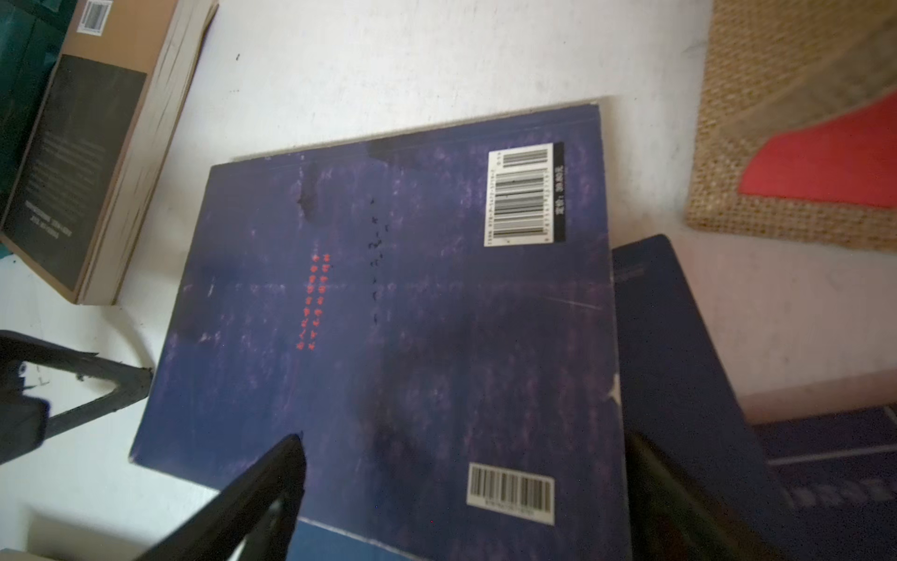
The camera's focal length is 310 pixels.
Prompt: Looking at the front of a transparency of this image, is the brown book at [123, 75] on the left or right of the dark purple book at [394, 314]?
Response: left

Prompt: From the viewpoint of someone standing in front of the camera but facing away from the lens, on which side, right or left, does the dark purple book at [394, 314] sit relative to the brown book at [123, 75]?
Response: right

